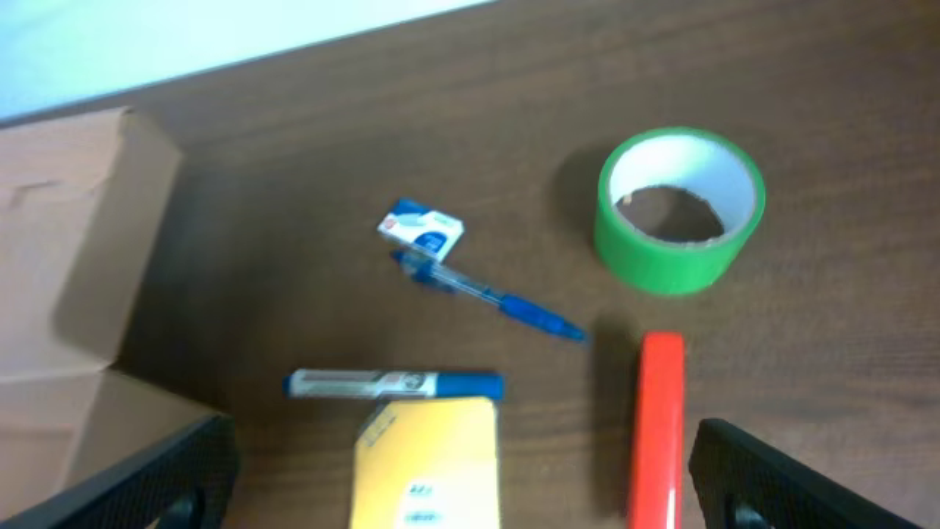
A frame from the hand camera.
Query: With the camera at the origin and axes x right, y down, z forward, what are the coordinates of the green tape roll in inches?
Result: 5.4, -2.7, 11.9
